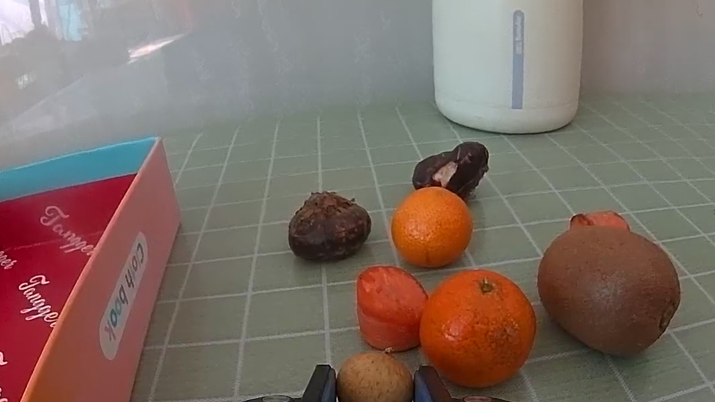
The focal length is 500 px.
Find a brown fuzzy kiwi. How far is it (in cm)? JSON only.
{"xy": [608, 286], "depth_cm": 16.1}
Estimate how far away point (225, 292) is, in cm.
22.9
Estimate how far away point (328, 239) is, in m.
0.233
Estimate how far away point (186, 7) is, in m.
0.402
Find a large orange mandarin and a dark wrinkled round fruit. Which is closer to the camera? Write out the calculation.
Large orange mandarin: at (478, 322), depth ≈ 15.4 cm
Dark wrinkled round fruit: at (329, 228), depth ≈ 23.3 cm
Comparison: 15.4 < 23.3
Answer: large orange mandarin
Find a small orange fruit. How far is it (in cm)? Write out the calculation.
Pixel: (429, 222)
Endpoints: (391, 227), (472, 227)
Apparent size = 472 - 391 = 81 px
Physical size ≈ 3.7 cm
Distance from the camera = focal length × physical size / apparent size = 500 × 3.7 / 81 = 22.8 cm
